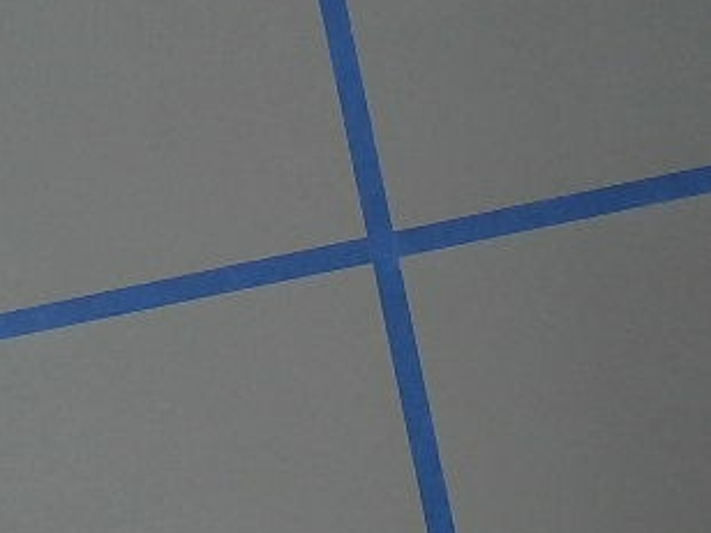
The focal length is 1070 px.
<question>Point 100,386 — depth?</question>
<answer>401 millimeters</answer>
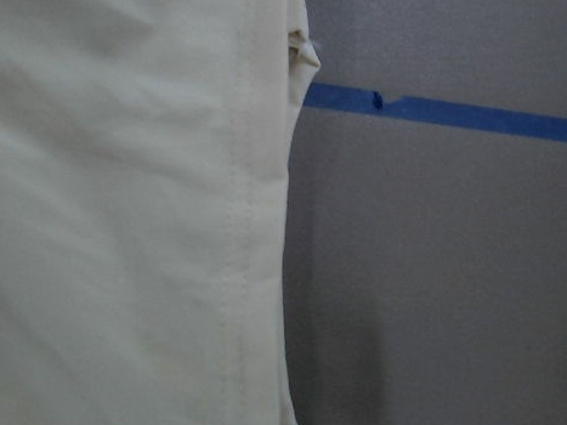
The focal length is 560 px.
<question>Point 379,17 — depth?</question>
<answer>223 millimeters</answer>
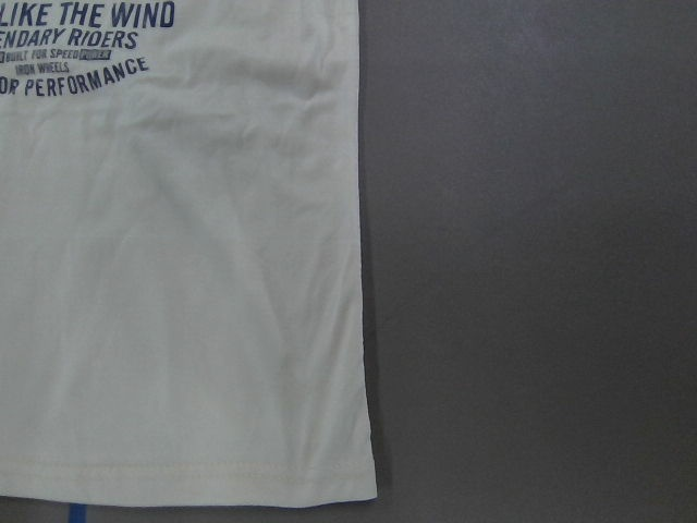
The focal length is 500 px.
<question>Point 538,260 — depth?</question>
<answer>267 millimeters</answer>
